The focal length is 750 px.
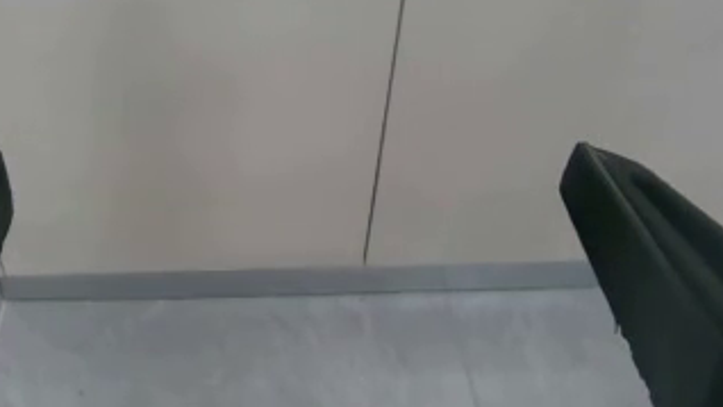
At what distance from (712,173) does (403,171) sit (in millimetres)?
321

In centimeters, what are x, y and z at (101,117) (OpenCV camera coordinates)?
(-23.2, -7.7, 63.9)

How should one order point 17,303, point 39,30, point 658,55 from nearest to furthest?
point 39,30 → point 658,55 → point 17,303

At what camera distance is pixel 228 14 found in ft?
1.939

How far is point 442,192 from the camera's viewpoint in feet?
2.555

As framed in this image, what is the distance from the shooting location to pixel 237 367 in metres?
0.855

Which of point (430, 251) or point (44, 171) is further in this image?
point (430, 251)

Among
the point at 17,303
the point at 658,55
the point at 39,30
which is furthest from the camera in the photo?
the point at 17,303

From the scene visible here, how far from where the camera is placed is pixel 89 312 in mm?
867

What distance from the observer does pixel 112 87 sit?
0.618 m

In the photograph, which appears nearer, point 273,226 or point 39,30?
point 39,30

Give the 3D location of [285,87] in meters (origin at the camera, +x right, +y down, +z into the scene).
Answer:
(-0.069, -0.100, 0.650)

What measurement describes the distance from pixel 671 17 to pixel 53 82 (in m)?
0.520

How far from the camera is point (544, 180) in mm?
791

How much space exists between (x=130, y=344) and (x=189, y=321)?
0.075 m

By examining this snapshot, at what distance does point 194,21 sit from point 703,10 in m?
0.421

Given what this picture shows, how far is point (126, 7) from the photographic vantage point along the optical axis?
0.571 m

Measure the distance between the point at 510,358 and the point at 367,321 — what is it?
0.551 feet

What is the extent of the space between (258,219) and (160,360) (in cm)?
22.5

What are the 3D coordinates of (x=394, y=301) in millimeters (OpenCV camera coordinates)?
(34, 118, 930)

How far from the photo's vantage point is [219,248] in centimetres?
78.3

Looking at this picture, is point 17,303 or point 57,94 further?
point 17,303

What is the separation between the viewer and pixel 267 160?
2.319 ft
